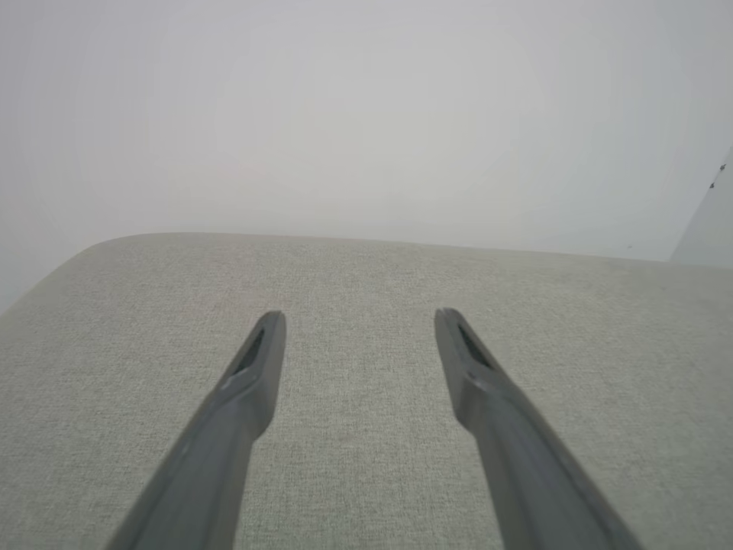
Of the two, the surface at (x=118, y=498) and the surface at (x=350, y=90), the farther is the surface at (x=350, y=90).
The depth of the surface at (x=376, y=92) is 22.1 in.
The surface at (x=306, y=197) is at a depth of 24.9 in.
